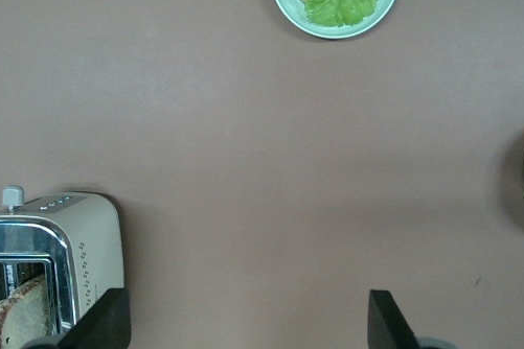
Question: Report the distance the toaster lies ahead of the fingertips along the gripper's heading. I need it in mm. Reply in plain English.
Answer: Approximately 331 mm.

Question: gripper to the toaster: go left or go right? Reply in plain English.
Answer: For the toaster, it's left.

